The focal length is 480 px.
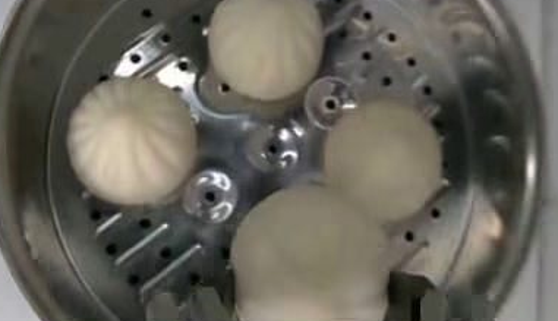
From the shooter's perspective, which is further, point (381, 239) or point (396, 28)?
point (396, 28)

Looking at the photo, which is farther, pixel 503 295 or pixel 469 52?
pixel 469 52

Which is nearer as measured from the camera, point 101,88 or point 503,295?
point 503,295

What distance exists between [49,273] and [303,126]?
0.583 ft

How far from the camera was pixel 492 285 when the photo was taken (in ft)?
0.818

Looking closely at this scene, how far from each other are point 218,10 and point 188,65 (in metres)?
0.047

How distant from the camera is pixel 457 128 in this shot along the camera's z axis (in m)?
0.325

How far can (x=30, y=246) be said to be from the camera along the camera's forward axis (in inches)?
9.34

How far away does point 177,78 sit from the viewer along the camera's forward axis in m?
0.326

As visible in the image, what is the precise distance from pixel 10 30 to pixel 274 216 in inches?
6.49

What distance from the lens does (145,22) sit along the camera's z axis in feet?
1.077

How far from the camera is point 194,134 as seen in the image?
11.51 inches

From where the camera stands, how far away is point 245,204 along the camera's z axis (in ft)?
1.032

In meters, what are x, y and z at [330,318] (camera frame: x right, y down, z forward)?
(0.022, 0.069, 0.207)

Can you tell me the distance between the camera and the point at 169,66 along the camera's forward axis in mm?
327

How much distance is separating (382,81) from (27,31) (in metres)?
0.224

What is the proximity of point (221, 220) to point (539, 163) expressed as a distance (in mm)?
192

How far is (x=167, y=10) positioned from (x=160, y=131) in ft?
0.341

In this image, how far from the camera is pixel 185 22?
333 mm

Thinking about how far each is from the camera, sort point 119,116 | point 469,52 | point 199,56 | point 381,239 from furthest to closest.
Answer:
point 199,56 > point 469,52 > point 119,116 > point 381,239

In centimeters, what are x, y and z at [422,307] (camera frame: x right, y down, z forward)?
(5.3, 5.4, 17.6)

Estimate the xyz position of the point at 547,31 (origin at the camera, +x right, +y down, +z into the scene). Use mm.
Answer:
(298, -143, 525)

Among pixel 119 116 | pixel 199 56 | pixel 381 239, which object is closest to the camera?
pixel 381 239
